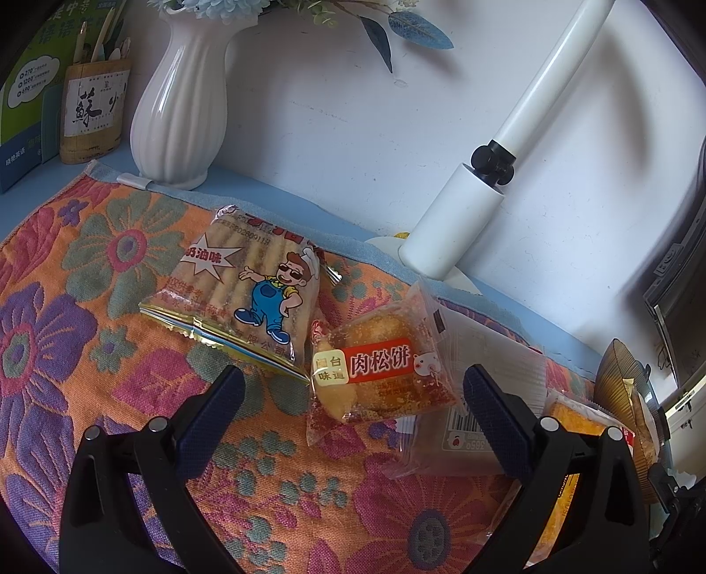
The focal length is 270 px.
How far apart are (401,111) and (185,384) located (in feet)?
0.867

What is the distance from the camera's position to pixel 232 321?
0.364 feet

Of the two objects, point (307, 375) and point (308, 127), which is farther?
point (308, 127)

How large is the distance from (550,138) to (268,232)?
288 mm

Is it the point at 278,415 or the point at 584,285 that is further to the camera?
the point at 584,285

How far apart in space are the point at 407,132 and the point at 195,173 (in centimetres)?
20.0

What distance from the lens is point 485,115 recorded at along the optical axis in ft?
0.648

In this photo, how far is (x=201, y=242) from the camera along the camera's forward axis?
119 millimetres

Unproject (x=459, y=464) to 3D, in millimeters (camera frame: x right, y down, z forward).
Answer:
(55, 91, 113)

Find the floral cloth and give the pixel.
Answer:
(88, 353)

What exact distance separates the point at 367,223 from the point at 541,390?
0.234m

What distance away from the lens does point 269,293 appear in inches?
4.83

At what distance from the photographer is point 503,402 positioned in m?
0.076

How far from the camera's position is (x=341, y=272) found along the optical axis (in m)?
0.178

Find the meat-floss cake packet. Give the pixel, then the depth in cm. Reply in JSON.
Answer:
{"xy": [375, 367], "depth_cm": 10.5}

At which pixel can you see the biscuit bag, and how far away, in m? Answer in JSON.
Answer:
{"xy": [238, 292], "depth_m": 0.117}

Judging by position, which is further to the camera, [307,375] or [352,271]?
[352,271]

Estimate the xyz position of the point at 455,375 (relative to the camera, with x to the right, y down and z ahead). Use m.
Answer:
(0.054, 0.045, 0.131)

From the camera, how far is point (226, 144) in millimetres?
240

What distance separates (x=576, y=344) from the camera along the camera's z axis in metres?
0.354
